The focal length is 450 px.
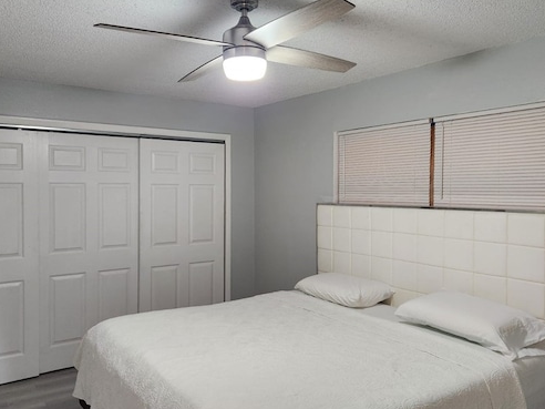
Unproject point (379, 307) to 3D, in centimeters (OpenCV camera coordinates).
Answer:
(76, 74, 321)

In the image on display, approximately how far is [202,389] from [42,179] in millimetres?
2659

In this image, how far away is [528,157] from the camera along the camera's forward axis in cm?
272

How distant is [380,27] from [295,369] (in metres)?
1.85

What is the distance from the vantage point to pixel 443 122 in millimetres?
3160

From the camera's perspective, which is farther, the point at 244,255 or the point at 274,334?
the point at 244,255

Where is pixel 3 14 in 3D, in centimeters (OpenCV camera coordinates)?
(-137, -96, 223)

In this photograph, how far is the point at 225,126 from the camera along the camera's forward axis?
468 centimetres

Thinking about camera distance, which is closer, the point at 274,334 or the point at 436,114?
the point at 274,334

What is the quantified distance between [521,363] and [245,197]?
10.3 feet

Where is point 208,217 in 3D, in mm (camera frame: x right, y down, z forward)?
(-663, 138, 4609)

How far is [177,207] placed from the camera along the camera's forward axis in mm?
4409

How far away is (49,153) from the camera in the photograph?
372 cm

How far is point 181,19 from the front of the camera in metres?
2.30

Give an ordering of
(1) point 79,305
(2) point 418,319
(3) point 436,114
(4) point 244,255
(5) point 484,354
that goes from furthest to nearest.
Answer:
(4) point 244,255 > (1) point 79,305 > (3) point 436,114 > (2) point 418,319 > (5) point 484,354

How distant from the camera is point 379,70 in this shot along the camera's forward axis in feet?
10.9

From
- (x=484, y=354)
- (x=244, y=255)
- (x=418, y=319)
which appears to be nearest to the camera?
(x=484, y=354)

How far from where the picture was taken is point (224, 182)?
185 inches

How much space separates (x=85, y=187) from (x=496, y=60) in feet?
10.9

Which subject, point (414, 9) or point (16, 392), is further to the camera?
point (16, 392)

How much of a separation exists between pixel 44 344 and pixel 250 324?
2.12 meters

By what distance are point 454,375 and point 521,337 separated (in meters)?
0.58

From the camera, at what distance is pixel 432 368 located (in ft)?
6.80
